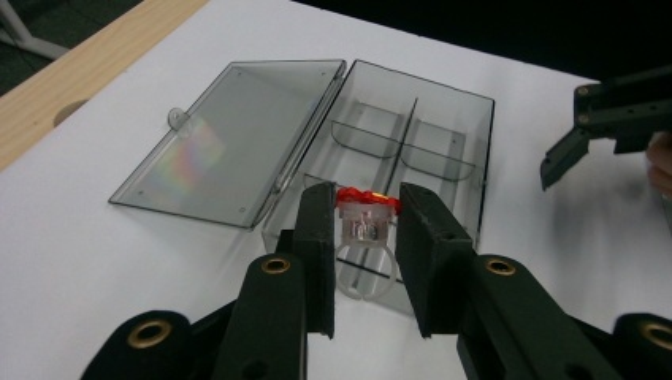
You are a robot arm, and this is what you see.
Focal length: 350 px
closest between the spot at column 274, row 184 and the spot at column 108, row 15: The spot at column 274, row 184
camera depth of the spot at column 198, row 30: 14.7 in
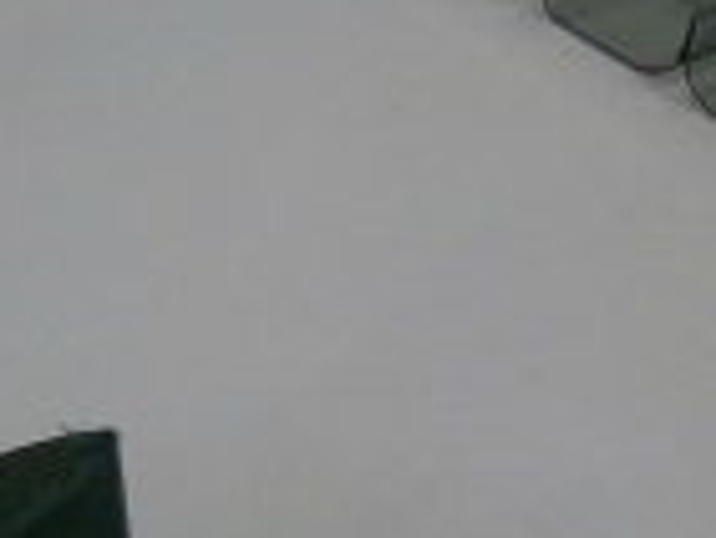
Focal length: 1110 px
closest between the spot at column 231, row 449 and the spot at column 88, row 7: The spot at column 231, row 449
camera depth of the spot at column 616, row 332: 9.7 in
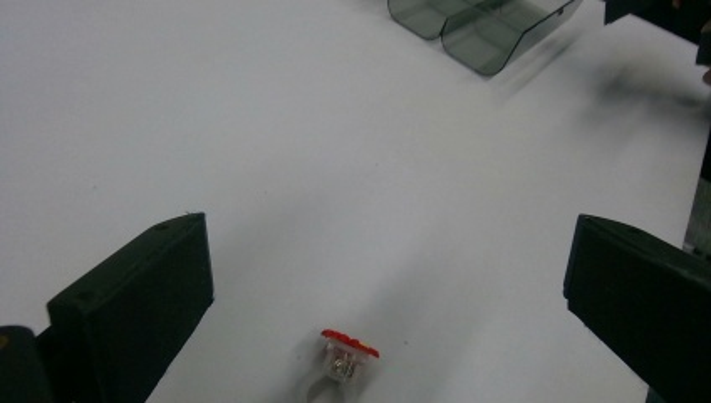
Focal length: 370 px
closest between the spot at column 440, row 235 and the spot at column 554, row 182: The spot at column 440, row 235
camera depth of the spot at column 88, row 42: 9.2 in
